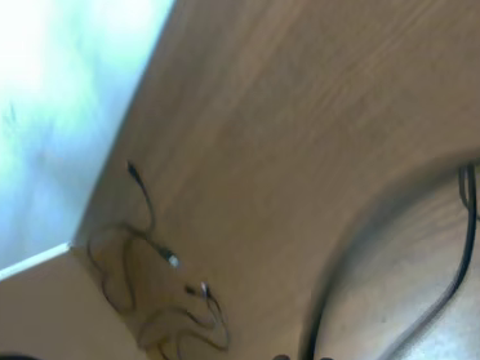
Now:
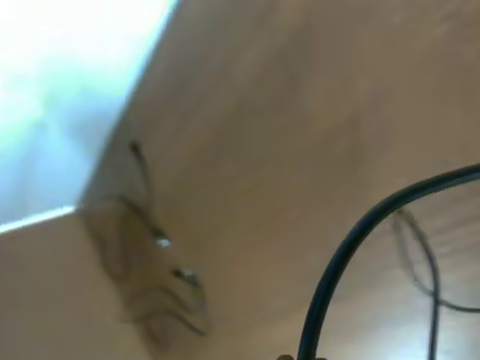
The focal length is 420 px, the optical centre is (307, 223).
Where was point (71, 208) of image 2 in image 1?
[68, 245]
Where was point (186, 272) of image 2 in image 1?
[199, 287]
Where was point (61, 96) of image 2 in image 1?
[57, 125]
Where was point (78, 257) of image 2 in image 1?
[80, 294]
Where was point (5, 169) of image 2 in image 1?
[3, 209]
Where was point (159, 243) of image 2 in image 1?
[168, 262]
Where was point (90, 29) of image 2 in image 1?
[85, 52]
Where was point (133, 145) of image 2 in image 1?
[130, 167]
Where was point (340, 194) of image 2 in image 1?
[355, 177]
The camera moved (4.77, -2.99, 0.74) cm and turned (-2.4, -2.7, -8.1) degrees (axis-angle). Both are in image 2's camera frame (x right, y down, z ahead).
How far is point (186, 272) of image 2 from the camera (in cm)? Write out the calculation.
Same point in image 1: (199, 287)
Lens distortion: small
Without the rotation = (199, 287) rotated by (2.4, 2.7, 8.1) degrees = (214, 254)
Shift in x = 214 − 186 = 28 px
Pixels from centre = 214 − 307 = -93 px
Depth = (focal length × move right − pixels from centre × move ahead) / shift = (420 × 4.77 − (-93) × 0.74) / 28 = (2003.4 − (-68.82)) / 28 = 2072.22 / 28 = 74.0 cm
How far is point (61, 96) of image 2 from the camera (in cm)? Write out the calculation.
Same point in image 1: (57, 125)
Lens distortion: small
Without the rotation = (57, 125) rotated by (2.4, 2.7, 8.1) degrees = (97, 76)
Shift in x = 97 − 61 = 36 px
Pixels from centre = 97 − 307 = -210 px
Depth = (focal length × move right − pixels from centre × move ahead) / shift = (420 × 4.77 − (-210) × 0.74) / 36 = (2003.4 − (-155.4)) / 36 = 2158.8 / 36 = 60.0 cm
